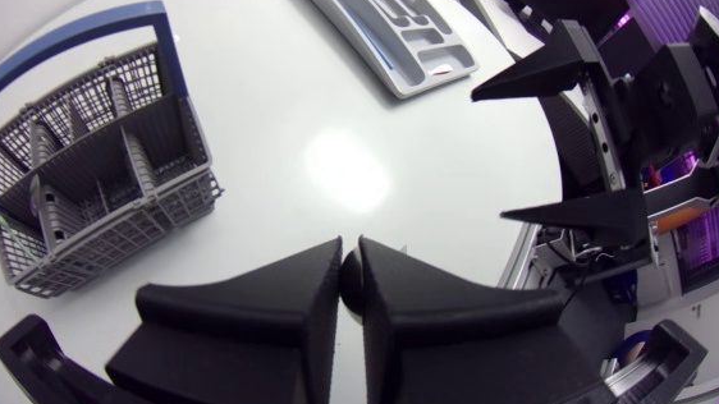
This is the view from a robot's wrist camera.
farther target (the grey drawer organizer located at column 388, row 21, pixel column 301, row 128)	the grey drawer organizer located at column 388, row 21
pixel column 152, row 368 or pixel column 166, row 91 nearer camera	pixel column 152, row 368
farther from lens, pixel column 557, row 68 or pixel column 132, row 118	pixel column 132, row 118
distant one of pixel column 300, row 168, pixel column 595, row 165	pixel column 595, row 165
